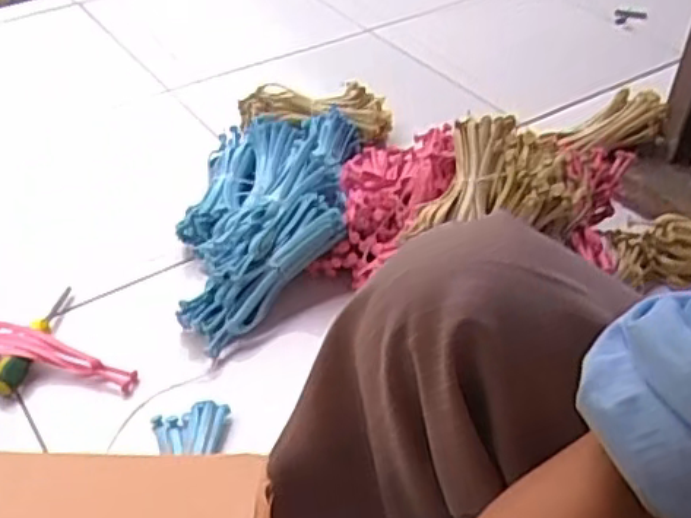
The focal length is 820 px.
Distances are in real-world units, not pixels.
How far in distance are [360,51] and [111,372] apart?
0.842 meters

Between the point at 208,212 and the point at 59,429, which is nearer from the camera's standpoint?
the point at 59,429

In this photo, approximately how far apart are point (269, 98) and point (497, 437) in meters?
0.845

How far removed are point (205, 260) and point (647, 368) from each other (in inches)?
25.56

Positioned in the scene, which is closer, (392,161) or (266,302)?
(266,302)

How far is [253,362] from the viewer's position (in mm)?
865

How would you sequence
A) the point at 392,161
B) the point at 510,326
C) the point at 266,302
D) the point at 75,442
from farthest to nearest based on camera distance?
the point at 392,161 → the point at 266,302 → the point at 75,442 → the point at 510,326

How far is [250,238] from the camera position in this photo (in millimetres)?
883

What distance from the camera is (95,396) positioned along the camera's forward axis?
82.3cm

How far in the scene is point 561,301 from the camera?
1.188ft

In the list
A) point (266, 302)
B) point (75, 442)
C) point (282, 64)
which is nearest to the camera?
point (75, 442)

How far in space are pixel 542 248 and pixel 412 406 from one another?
95 mm

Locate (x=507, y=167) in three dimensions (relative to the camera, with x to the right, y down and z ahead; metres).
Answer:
(0.160, -0.091, 0.803)

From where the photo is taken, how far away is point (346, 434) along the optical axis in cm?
46.4

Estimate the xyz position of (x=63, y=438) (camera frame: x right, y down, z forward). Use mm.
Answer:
(-273, 174, 792)

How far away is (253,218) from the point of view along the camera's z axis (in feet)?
2.959

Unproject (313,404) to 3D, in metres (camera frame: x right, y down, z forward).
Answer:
(-0.018, 0.081, 0.453)

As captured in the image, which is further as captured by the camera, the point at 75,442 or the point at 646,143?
the point at 646,143

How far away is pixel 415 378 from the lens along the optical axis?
375 millimetres

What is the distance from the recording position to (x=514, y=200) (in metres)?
0.795

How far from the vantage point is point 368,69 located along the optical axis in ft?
5.004

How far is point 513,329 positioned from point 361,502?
0.195m

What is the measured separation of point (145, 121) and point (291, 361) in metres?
0.558
